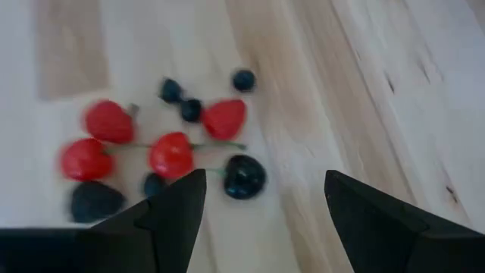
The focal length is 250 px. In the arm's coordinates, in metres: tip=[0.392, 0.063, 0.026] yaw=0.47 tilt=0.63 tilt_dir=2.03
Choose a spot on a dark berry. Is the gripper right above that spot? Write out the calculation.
Dark berry: at (244, 177)
Spot straight below the gripper: (263, 182)
Gap right in the image ≈ -0.010 m
Gap up in the image ≈ 0.003 m
Image right, in the arm's axes = (cos(yaw), sin(yaw)) = (cos(0.47), sin(0.47)) = (0.892, 0.453)
Image up, in the arm's axes = (-sin(yaw), cos(yaw)) = (-0.453, 0.892)
Move = gap right · image right + gap up · image up = -0.010 · (0.892, 0.453) + 0.003 · (-0.453, 0.892) = (-0.010, -0.002) m
Target = tip + move = (0.392, 0.063) + (-0.010, -0.002) = (0.382, 0.061) m
Distance to move = √((-0.010)² + (-0.002)²) = 0.010 m
Lined up (within 0.02 m)? 0.010 < 0.02, so yes
